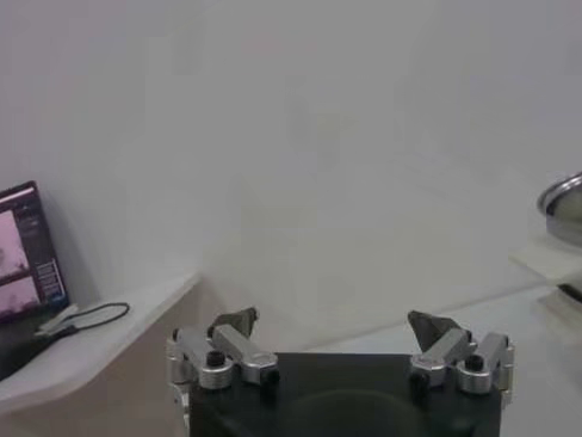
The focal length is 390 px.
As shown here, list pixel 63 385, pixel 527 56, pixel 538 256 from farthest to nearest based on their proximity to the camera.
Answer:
pixel 527 56 > pixel 63 385 > pixel 538 256

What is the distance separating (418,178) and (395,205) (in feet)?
0.195

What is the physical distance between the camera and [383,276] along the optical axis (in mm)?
689

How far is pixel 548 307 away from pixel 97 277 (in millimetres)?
764

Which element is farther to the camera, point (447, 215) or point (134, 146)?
point (134, 146)

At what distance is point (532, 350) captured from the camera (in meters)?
0.498

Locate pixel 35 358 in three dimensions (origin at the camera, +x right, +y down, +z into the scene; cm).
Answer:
(-34.3, 18.8, 54.7)

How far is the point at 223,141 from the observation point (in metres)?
0.697

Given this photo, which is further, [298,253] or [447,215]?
[298,253]

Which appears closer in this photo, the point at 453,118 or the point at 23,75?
the point at 453,118

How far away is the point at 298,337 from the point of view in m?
0.740

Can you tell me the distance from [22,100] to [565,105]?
940 mm

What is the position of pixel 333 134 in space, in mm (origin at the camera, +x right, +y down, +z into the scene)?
(72, -141, 659)

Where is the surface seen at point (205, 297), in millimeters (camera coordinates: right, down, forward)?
(-161, 151, 761)

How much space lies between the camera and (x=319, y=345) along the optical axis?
73.0 cm

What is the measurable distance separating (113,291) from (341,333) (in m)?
0.452

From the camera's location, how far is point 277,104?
2.190ft

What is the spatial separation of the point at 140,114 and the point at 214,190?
7.37 inches

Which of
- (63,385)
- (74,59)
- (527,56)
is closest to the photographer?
(63,385)

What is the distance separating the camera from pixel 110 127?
0.731m

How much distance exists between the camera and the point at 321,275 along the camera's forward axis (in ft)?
2.328

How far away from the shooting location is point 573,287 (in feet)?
1.106

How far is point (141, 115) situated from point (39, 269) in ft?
1.146
